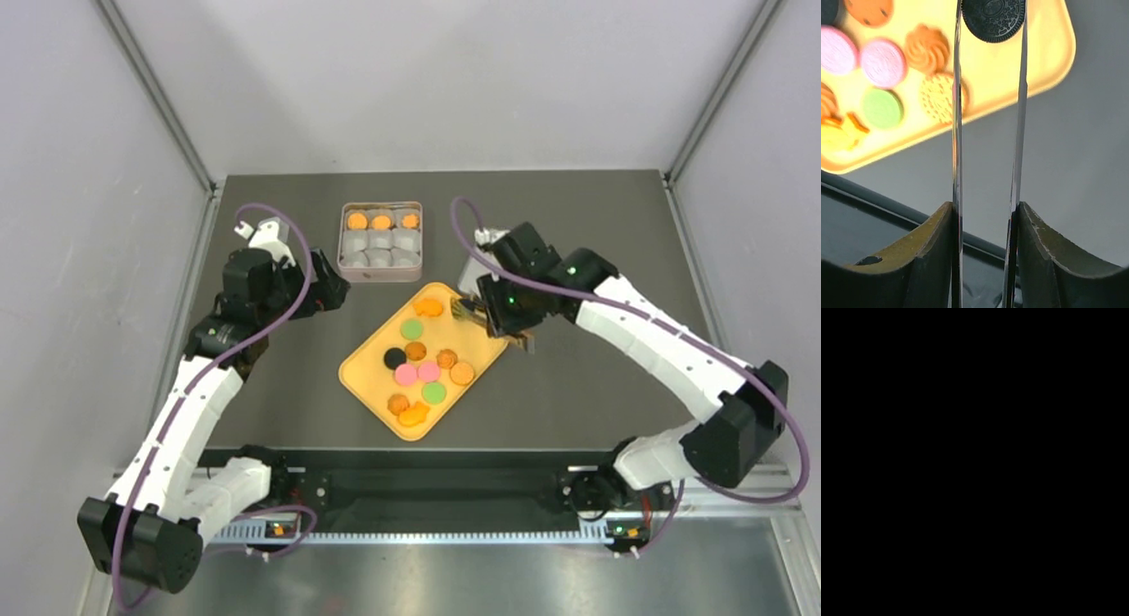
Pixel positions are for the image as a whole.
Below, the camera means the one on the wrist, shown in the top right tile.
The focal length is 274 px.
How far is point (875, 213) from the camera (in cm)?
35.2
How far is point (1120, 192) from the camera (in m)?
0.295
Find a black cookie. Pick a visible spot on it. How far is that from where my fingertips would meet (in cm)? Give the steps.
Where the fingertips would meet: at (986, 206), depth: about 14.9 cm
Black cookie: at (994, 17), depth: about 15.3 cm
Forward = object depth - fingertip depth = 15.3 - 14.9 = 0.4 cm
Right of the fingertips: about 0.5 cm
Down from the fingertips: about -10.6 cm
Straight-line distance = sqrt(forward^2 + right^2 + down^2) = sqrt(0.4^2 + 0.5^2 + (-10.6)^2) = 10.6 cm
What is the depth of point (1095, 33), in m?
0.235
